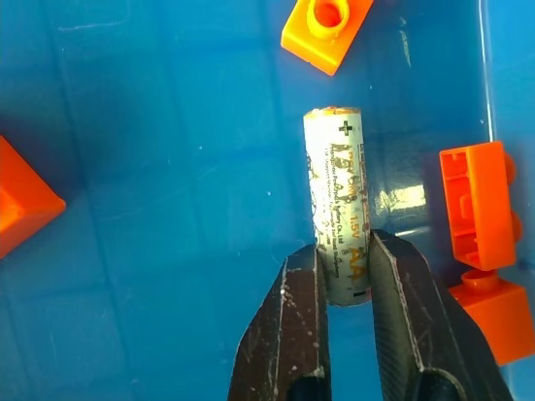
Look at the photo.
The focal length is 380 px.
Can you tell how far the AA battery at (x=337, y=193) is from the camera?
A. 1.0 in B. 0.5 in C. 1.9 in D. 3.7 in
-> D.
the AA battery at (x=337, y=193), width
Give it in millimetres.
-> 14 mm.
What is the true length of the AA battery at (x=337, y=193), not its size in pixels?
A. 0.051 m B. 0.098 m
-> A.
